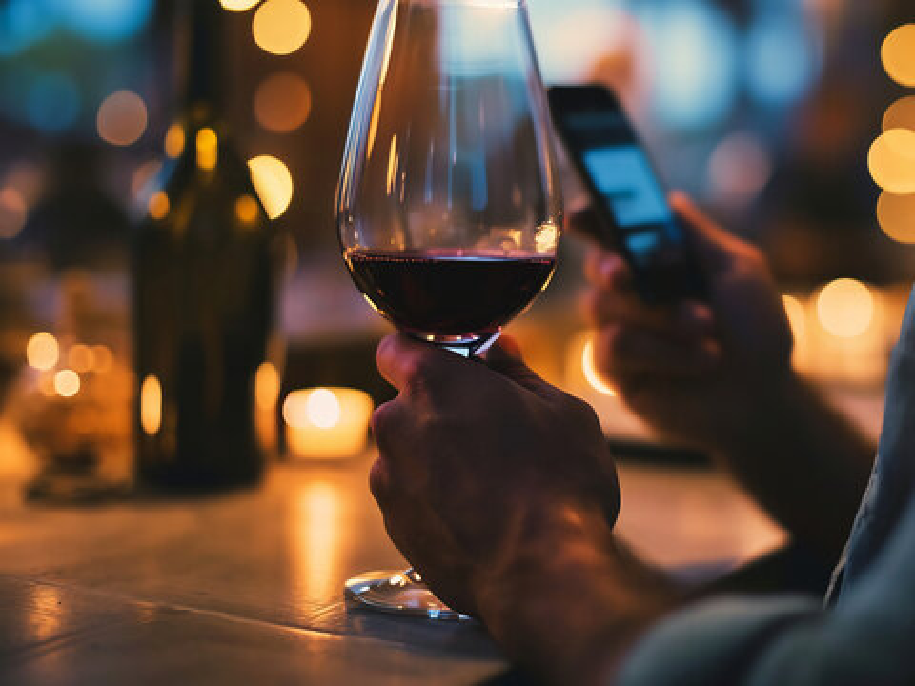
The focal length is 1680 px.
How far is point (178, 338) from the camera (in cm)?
95.0
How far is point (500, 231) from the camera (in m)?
0.74
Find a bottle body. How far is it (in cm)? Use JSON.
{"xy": [203, 315], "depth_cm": 95.5}
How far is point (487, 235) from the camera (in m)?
0.74
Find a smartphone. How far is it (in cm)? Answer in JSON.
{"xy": [626, 193], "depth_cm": 95.8}
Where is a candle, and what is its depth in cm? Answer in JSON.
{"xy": [326, 422], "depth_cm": 105.9}
